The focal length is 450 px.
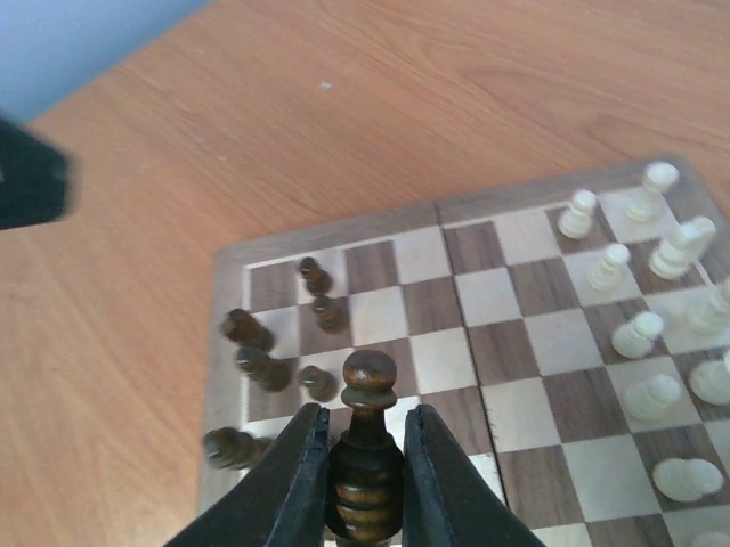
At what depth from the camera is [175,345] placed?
0.941 feet

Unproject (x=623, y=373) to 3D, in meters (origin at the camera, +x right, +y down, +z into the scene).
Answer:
(0.119, 0.047, 0.204)

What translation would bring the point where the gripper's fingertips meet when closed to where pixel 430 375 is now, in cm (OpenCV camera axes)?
(3.1, 1.9, 12.5)

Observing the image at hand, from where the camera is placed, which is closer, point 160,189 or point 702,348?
point 702,348

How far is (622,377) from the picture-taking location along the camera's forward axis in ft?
0.667

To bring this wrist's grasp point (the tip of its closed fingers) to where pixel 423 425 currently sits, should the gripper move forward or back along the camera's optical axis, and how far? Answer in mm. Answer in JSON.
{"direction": "back", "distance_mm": 19}

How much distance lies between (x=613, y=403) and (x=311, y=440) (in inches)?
7.01

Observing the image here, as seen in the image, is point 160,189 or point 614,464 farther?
point 160,189

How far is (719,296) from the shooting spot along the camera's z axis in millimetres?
186

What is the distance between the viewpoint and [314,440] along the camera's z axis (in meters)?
0.072

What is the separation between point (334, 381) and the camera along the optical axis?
0.750 ft

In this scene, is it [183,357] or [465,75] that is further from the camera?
[465,75]

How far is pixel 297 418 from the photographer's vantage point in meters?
0.078

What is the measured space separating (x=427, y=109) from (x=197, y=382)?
25.5cm

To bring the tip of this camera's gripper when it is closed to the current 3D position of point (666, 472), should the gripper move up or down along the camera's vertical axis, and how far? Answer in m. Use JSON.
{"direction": "down", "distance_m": 0.048}

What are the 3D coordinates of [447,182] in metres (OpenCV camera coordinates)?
(0.057, -0.061, 0.307)

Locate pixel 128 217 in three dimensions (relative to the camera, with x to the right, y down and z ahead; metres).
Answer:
(-0.187, -0.043, 0.352)

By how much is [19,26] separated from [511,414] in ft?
1.872

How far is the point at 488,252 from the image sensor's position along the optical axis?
0.247 m

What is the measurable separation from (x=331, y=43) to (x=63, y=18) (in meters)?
0.296

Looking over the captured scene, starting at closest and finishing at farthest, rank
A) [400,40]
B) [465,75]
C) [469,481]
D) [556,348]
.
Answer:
[469,481] → [556,348] → [465,75] → [400,40]

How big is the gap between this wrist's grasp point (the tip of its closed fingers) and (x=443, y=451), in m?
0.030

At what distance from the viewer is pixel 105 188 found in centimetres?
37.4

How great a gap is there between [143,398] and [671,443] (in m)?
0.280

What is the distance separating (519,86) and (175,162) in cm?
28.3

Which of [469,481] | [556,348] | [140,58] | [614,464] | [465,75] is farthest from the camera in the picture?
[140,58]

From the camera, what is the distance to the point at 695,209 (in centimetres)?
23.6
